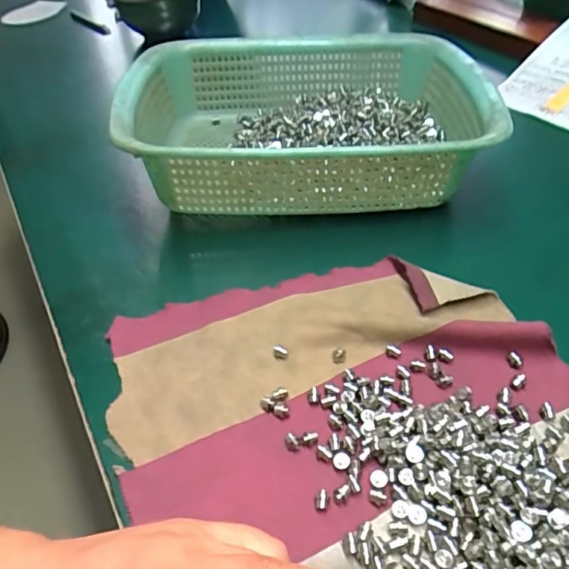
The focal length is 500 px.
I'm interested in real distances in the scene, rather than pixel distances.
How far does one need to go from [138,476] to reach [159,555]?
0.284ft

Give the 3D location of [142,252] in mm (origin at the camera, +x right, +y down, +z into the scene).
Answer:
(-114, -26, 404)

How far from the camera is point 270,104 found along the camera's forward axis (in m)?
0.51

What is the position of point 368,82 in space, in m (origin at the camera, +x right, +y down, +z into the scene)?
(0.080, -0.193, 0.481)

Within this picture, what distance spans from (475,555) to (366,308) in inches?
5.97

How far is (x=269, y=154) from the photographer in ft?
1.11

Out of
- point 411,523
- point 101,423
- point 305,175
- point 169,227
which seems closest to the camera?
point 411,523

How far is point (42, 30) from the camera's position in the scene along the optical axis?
3.126 ft

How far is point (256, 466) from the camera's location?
265 millimetres

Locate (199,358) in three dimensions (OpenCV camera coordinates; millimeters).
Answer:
(-53, 47, 317)

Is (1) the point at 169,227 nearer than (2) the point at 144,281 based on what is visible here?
No

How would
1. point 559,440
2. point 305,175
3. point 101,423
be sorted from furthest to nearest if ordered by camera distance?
point 305,175
point 101,423
point 559,440

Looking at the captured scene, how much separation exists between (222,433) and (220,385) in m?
0.03

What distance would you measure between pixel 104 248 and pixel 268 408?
0.692ft

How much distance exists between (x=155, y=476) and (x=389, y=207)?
0.829 feet

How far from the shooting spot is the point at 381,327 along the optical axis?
0.31 metres

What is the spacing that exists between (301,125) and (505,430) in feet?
0.96

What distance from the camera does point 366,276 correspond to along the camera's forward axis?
0.36m

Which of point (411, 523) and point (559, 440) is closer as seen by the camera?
point (411, 523)

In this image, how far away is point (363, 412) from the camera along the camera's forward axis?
277mm

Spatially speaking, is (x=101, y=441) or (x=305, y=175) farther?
(x=305, y=175)

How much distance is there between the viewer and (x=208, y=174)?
36.5cm

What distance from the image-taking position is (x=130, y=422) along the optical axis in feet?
0.94
